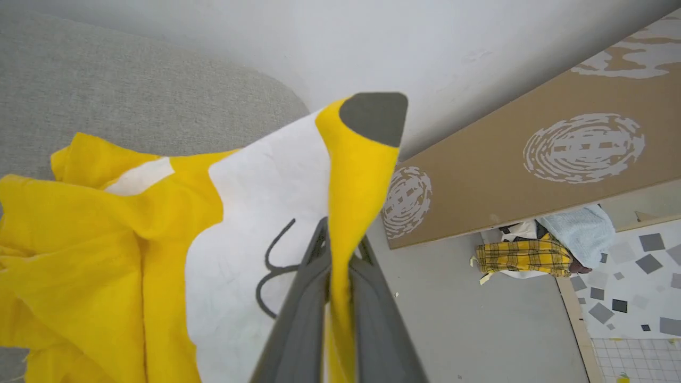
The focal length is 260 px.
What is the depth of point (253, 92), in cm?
32.6
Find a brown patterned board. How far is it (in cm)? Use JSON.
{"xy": [531, 159], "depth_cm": 49.3}
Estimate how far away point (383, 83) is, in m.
0.491
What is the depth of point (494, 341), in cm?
100.0
